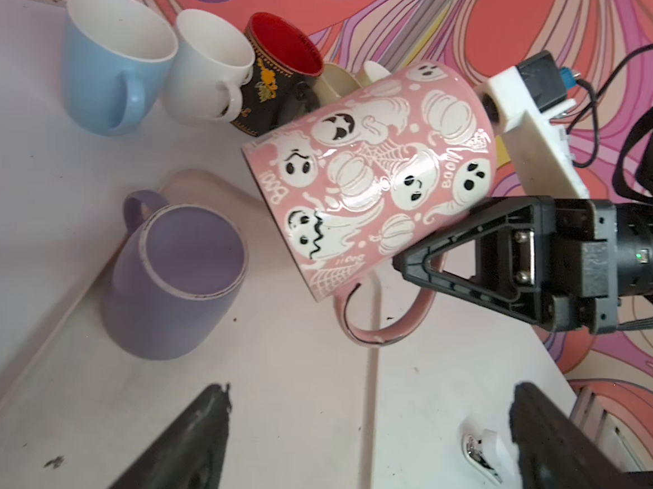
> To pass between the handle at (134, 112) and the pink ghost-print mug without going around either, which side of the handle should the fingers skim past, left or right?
Right.
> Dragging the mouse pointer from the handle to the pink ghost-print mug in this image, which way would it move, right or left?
Right.
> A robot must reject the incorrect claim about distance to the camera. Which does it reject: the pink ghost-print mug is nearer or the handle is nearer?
The handle is nearer.
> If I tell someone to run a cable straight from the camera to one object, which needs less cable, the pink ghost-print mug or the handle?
The pink ghost-print mug.
